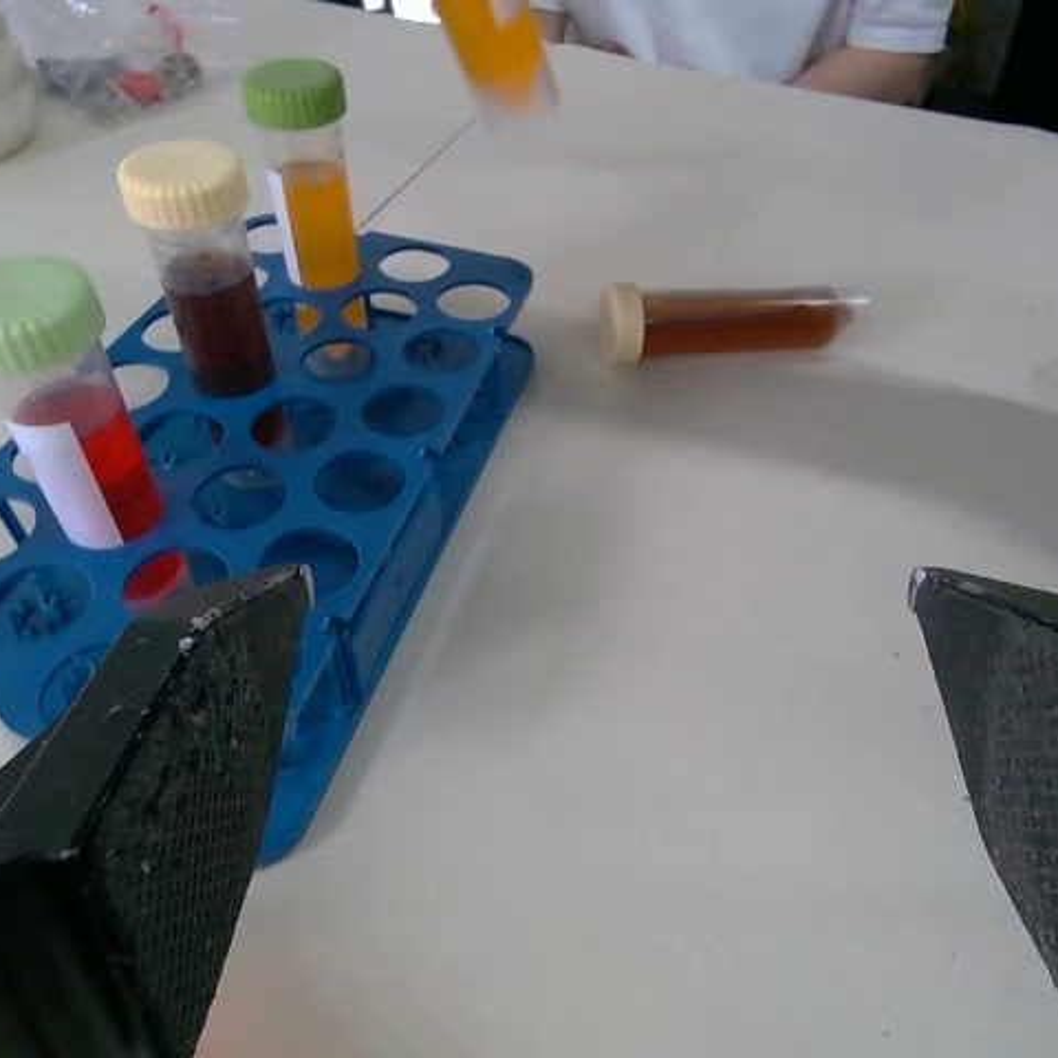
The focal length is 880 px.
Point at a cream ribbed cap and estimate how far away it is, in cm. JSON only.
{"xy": [184, 186], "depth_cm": 24.0}
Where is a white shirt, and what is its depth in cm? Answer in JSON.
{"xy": [752, 38], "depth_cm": 79.2}
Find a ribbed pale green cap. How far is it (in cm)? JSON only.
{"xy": [27, 314], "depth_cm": 20.0}
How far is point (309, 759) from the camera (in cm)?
24.7
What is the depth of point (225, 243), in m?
0.26
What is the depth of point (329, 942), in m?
0.22
